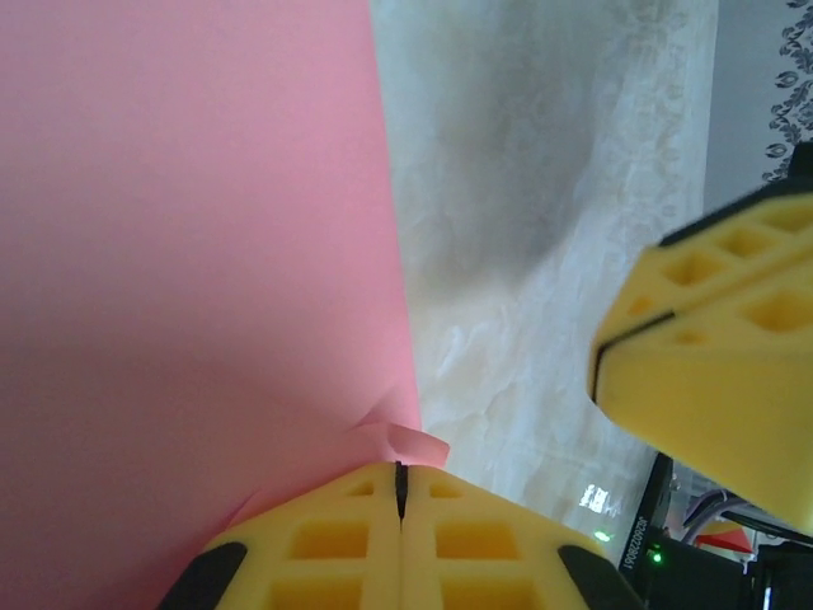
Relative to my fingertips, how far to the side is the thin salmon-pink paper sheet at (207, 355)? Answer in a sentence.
The TCP must translate sideways to align with the thin salmon-pink paper sheet, by 2.6 cm left.
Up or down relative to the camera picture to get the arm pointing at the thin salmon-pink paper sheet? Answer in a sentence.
Pointing the TCP at the thin salmon-pink paper sheet means moving it in the image up.
